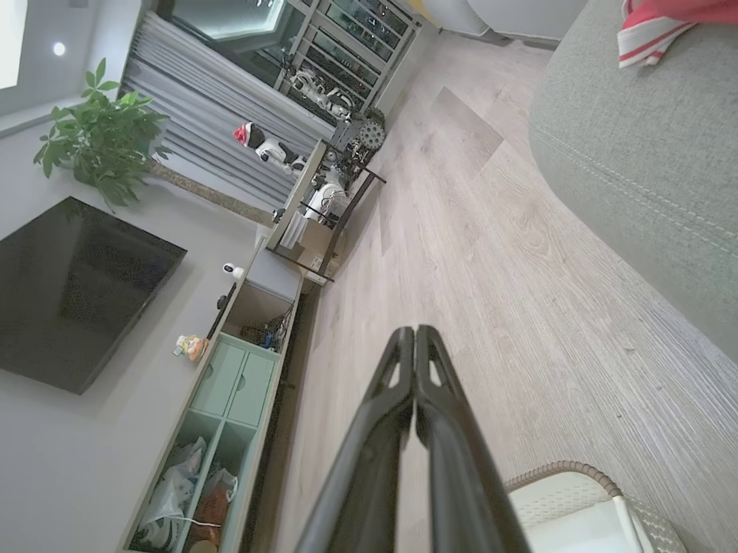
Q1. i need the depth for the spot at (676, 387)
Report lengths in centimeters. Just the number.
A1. 45.7

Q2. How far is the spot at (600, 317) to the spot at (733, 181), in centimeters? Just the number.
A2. 49.5

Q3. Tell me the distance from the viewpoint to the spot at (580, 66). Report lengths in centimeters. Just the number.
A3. 34.0

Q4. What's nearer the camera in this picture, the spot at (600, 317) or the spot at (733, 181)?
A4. spot at (733, 181)

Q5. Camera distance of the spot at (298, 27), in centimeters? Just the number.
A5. 355.5

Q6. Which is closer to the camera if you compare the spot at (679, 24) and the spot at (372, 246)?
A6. spot at (679, 24)

